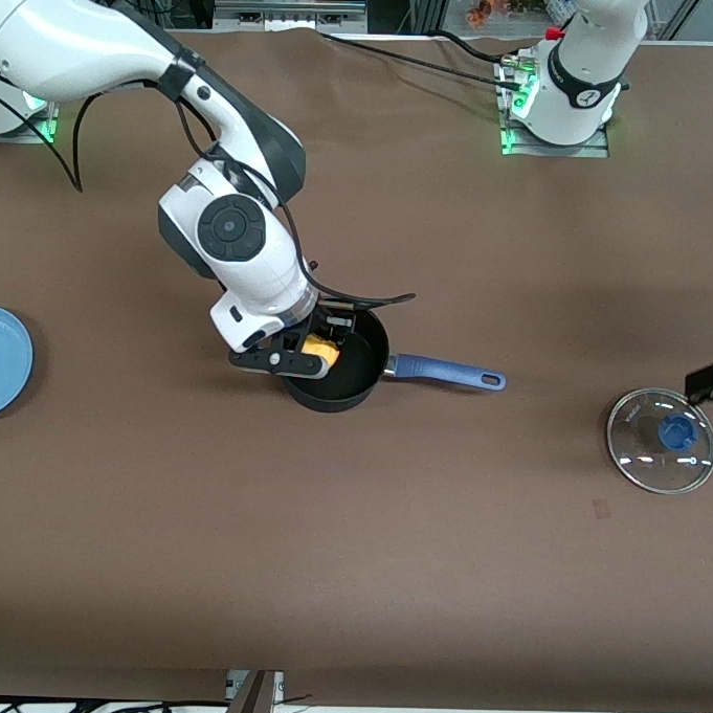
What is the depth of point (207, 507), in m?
1.04
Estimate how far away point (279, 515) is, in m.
1.04
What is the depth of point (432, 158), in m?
1.24
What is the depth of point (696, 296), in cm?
115.6
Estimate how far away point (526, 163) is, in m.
1.23
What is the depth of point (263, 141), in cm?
71.2
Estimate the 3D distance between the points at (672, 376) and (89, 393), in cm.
94.7
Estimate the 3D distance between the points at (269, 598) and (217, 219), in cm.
58.4
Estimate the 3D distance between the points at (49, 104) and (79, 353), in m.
0.51
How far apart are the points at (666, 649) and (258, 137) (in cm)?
90.4
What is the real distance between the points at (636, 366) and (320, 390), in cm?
51.7
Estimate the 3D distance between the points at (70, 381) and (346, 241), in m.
0.52
